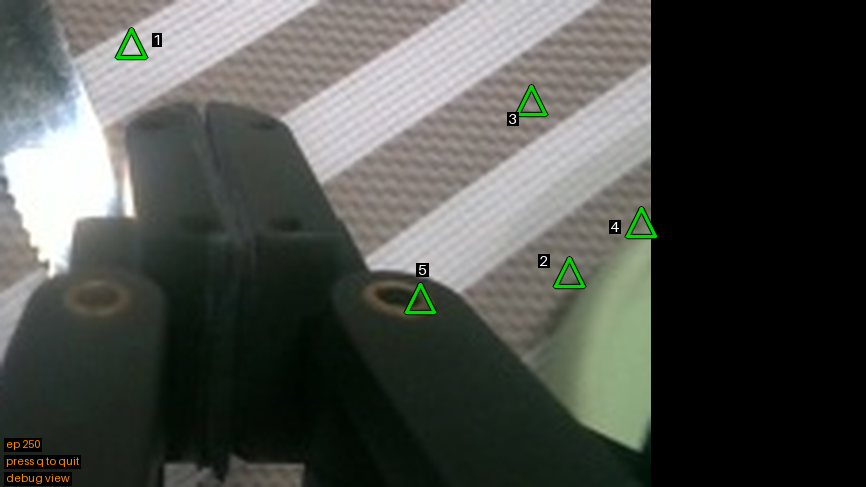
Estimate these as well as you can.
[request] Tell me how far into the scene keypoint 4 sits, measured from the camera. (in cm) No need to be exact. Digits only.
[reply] 13
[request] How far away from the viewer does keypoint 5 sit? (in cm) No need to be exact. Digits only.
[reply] 8
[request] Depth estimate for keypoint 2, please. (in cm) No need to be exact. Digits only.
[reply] 12
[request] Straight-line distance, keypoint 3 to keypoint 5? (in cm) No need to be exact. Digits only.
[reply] 6
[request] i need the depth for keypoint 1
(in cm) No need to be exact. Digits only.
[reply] 11
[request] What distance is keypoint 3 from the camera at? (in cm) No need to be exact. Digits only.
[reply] 13
